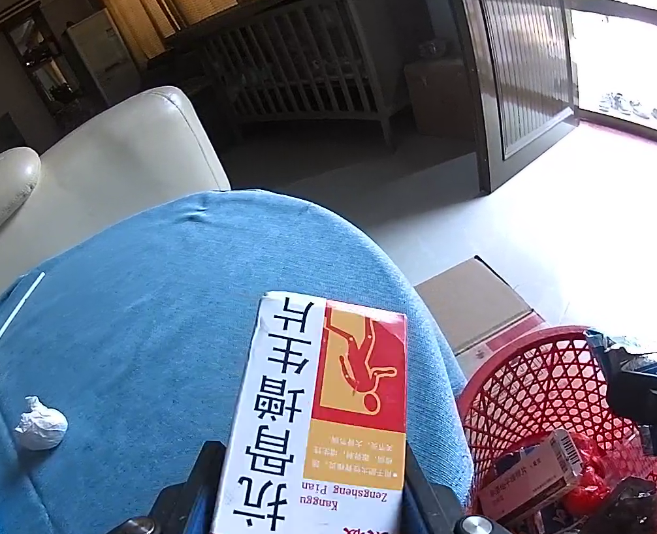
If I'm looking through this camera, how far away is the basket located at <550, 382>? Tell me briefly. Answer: 32.6 cm, roughly.
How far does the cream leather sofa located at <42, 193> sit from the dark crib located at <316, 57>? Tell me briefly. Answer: ~152.1 cm
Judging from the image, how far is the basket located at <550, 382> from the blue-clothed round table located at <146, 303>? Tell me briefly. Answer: Roughly 43.4 cm.
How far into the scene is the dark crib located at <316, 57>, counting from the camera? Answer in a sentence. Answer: The camera is 178.5 cm from the dark crib located at <316, 57>.
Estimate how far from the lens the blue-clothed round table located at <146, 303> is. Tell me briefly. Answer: Around 42.1 cm.
